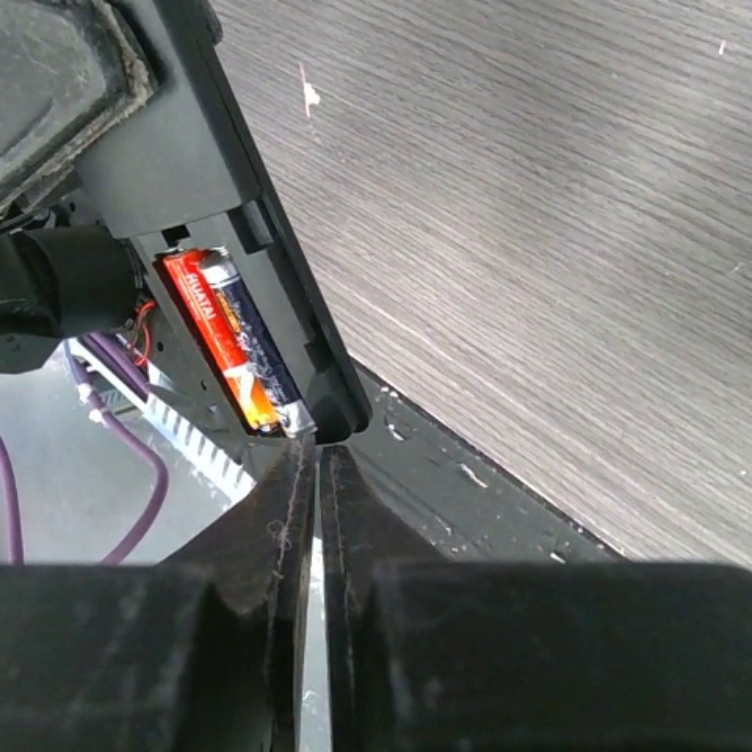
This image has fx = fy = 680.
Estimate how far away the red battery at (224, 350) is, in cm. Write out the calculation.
Physical span ≈ 4.0 cm
Endpoints: (182, 252), (259, 429)
Apparent span = √((259 − 182)² + (429 − 252)²) = 193 px
Distance from the camera = focal length × physical span ÷ apparent span = 680 × 4.0 ÷ 193 = 14.1 cm
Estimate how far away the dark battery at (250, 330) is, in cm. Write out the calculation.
Physical span ≈ 4.0 cm
Endpoints: (212, 254), (301, 432)
Apparent span = √((301 − 212)² + (432 − 254)²) = 199 px
Distance from the camera = focal length × physical span ÷ apparent span = 680 × 4.0 ÷ 199 = 13.7 cm
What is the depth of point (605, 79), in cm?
23.7
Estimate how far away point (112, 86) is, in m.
0.10
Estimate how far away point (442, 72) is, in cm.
27.1
